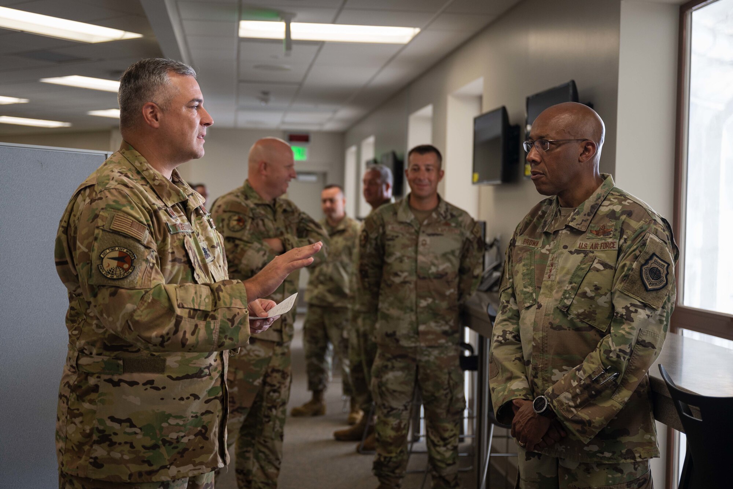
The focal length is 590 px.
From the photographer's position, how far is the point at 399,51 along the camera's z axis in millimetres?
5117

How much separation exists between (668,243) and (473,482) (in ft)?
7.71

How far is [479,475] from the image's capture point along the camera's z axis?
3.01 m

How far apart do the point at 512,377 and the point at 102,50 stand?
2508 mm

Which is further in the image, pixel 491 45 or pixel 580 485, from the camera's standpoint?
pixel 491 45

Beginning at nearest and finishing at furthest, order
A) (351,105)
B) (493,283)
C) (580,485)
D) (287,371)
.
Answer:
(580,485) < (287,371) < (493,283) < (351,105)

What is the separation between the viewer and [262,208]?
302 cm

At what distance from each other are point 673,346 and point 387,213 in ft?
5.13

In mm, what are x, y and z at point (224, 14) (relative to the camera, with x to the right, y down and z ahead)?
(-1020, -1655, 4227)

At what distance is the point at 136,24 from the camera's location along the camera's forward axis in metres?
3.40

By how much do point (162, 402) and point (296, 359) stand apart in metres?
5.56

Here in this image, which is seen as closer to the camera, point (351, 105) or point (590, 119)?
point (590, 119)

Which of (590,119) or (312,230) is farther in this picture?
(312,230)

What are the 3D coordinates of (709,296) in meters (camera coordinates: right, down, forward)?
(1.44, 0.22, 2.46)

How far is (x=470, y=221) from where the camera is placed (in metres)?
3.10

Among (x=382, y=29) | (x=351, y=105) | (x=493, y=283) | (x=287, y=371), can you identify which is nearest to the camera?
(x=287, y=371)

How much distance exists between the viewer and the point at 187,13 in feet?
13.8

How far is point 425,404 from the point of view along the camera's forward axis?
3.03 m

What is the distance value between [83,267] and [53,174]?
1365 mm

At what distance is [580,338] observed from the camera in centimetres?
165

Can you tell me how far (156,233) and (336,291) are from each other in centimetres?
358

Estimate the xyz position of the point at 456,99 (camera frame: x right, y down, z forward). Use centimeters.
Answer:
(80, -128, 519)

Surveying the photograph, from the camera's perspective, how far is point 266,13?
4.16 meters
